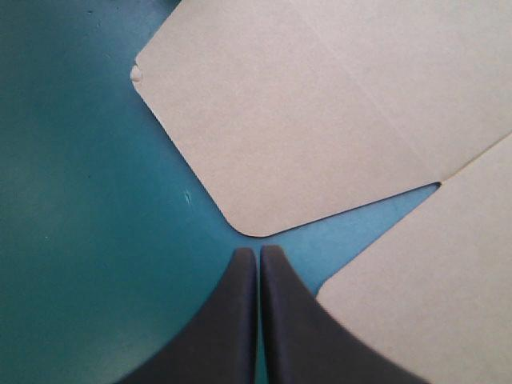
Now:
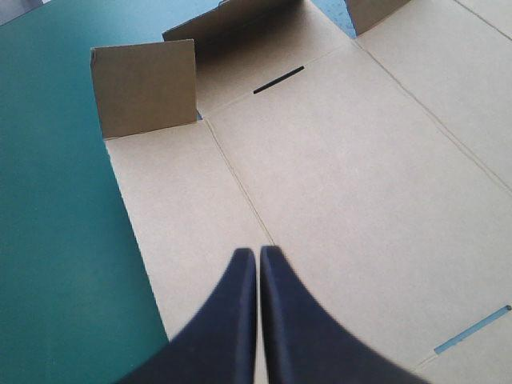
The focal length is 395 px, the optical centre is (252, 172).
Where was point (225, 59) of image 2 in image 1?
out of view
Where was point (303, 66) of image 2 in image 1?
out of view
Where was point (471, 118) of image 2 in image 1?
out of view
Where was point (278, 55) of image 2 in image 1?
out of view
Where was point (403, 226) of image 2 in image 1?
[357, 62]
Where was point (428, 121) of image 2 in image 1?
out of view
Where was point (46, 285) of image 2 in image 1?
out of view
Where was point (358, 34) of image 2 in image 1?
out of view
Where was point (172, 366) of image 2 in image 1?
on the gripper
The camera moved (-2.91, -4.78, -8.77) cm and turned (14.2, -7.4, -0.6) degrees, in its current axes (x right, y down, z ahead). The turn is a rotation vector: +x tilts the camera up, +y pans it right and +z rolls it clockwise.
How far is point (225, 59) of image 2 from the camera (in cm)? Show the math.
Same point in image 1: out of view, so can't triangulate
Depth ≈ 44.4 cm
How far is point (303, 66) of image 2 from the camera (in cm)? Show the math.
Same point in image 1: out of view, so can't triangulate
Depth ≈ 41.5 cm
